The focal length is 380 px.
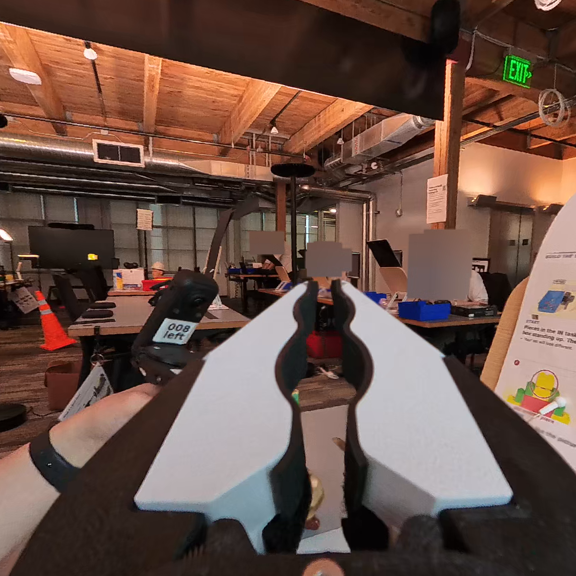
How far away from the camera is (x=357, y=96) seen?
125.47 inches

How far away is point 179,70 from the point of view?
5237 millimetres

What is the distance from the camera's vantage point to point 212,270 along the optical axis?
228.7 cm

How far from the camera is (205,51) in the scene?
2804 mm

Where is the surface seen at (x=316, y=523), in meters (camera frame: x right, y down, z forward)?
(0.040, 0.307, 0.469)

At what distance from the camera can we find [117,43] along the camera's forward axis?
264.2 centimetres

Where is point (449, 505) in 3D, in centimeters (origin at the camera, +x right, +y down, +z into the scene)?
(2.7, 3.6, 5.8)

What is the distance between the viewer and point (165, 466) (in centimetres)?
7.0

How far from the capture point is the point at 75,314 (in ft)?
6.49

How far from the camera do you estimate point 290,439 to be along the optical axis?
0.238ft

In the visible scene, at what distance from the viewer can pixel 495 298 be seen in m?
2.79

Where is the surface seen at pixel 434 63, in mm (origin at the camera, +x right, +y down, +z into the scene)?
(1319, -1934, 3400)
